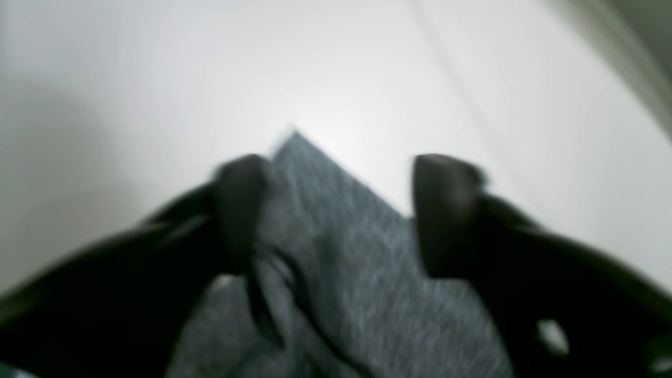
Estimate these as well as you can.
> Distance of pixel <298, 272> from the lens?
~0.143 m
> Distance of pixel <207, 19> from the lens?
~0.173 m
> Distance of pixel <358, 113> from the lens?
~0.190 m
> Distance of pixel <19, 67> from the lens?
~0.138 m
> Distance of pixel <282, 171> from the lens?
~0.162 m
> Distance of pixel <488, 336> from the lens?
~0.161 m
